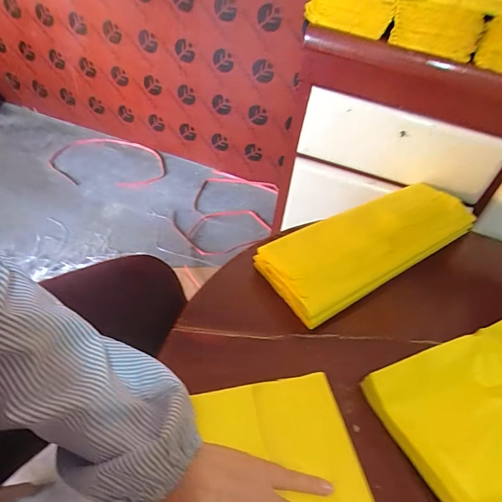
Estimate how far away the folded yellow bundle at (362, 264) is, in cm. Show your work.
Edges: (277, 294), (442, 190)
Physical size ~ 28.5 cm
Size in pixels = sqrt((442 - 277)**2 + (294 - 190)**2) = 195 px
Focal length ~ 380 px
Distance from the camera = focal length * physical size / size in pixels = 380 * 28.5 / 195 = 55.5 cm
